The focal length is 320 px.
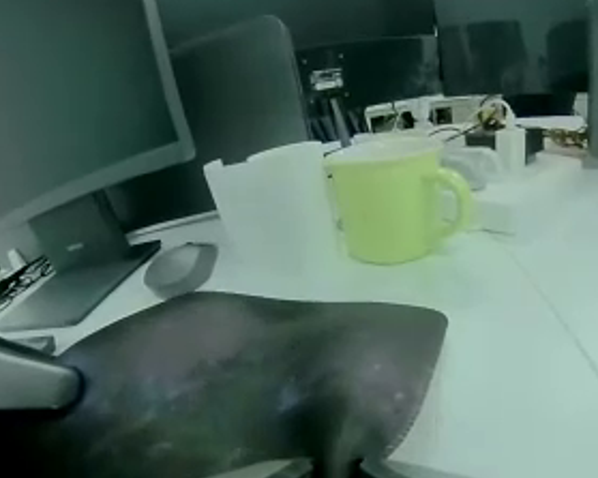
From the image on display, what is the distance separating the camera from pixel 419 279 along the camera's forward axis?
8.90 inches

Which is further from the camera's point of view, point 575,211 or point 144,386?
point 575,211

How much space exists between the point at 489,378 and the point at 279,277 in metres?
0.189

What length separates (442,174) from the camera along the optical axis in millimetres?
214

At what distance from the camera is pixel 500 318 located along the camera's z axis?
167mm

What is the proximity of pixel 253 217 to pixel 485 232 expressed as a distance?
20.9 cm

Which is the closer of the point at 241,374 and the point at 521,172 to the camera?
the point at 241,374

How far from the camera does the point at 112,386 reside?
0.160 meters

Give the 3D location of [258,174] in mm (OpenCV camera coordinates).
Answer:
(-32, -50, 254)

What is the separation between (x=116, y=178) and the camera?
281 mm

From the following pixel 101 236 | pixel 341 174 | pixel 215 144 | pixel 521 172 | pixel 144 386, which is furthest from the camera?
pixel 215 144

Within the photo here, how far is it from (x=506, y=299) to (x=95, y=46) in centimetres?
37.1

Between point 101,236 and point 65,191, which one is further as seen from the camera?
point 101,236

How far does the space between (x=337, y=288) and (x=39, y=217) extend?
1.449ft

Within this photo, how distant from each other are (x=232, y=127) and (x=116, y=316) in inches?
11.02

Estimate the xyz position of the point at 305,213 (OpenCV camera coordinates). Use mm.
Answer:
(5, -21, 258)

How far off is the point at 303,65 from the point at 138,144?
43.4 centimetres

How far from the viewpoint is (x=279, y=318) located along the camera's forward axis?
177 mm

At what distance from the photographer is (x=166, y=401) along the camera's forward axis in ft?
0.478

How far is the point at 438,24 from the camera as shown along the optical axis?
0.542m

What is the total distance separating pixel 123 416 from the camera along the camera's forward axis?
144 mm

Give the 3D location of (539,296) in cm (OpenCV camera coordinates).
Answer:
(15.6, 3.2, 17.4)

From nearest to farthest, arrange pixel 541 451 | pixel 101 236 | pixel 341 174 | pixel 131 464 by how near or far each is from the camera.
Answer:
1. pixel 541 451
2. pixel 131 464
3. pixel 341 174
4. pixel 101 236
